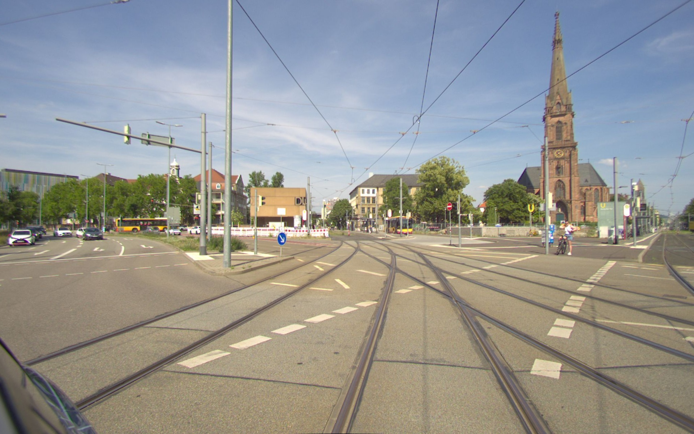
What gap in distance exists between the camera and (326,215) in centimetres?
4635

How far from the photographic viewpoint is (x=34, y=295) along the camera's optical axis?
935 centimetres

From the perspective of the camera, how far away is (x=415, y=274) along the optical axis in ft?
40.1

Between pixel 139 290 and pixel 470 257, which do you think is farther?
pixel 470 257

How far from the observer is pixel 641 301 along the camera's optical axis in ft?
24.9

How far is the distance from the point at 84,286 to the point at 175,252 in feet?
44.3

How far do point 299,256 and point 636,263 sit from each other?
15968mm

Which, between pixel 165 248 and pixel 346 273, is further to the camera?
pixel 165 248

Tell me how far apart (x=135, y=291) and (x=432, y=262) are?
12.0 metres

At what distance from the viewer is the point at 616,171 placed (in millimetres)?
30978

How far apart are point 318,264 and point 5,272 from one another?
41.6 ft

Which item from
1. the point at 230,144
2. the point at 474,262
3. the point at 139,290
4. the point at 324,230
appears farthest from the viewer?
the point at 324,230

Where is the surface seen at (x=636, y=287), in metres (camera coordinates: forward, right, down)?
(9.54, 7.80, 1.85)

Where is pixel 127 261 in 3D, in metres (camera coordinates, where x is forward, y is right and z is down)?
(18.26, -10.87, 2.26)

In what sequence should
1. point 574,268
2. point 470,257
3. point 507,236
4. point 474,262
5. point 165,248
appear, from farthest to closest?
point 507,236 → point 165,248 → point 470,257 → point 474,262 → point 574,268

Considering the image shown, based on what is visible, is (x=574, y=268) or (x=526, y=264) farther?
(x=526, y=264)

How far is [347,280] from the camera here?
36.1 feet

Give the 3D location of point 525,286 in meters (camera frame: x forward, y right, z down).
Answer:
(9.65, 4.93, 1.85)

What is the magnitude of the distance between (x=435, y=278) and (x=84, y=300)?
9.38 metres

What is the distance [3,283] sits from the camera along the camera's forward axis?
38.2 feet

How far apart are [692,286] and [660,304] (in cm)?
394

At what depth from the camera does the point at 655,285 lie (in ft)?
32.4

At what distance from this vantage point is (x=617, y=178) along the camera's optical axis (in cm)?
3093
